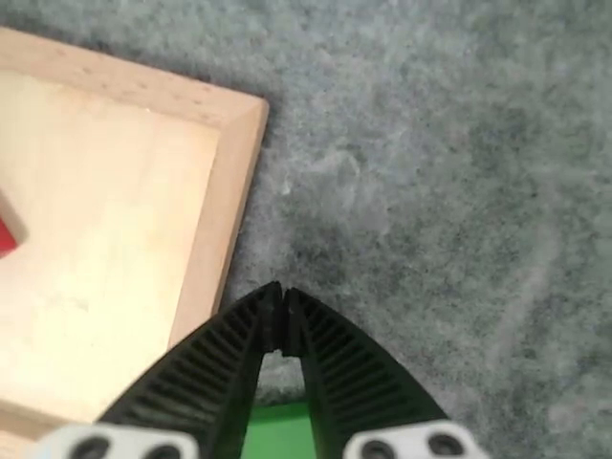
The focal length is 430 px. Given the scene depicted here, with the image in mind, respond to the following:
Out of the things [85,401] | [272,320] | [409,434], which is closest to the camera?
[409,434]

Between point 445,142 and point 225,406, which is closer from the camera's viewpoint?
point 225,406

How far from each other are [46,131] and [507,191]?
0.130 metres

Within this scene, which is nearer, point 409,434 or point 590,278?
point 409,434

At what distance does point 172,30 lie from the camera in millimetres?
120

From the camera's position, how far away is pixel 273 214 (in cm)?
12.3

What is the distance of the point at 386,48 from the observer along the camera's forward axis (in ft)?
0.383

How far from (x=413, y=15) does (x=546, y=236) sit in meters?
0.070

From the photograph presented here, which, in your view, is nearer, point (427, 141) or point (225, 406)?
point (225, 406)

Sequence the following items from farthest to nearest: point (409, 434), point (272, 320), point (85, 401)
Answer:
1. point (85, 401)
2. point (272, 320)
3. point (409, 434)

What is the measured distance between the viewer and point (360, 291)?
0.125m

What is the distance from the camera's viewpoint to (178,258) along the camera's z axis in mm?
125

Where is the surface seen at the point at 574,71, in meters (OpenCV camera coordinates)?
(0.069, -0.042, 0.115)

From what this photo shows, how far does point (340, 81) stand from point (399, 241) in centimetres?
4.7

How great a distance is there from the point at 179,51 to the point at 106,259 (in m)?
0.063

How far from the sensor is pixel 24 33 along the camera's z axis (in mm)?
115

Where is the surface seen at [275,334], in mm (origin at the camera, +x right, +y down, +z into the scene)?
(-10, 27, 112)

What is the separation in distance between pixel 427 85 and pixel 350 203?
0.124 feet

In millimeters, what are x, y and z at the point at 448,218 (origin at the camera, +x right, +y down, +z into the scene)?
(37, -3, 121)

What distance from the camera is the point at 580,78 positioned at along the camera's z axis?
115 mm

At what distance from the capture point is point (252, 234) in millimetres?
124

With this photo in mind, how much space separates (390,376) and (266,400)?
56mm

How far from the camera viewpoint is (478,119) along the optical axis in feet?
0.383
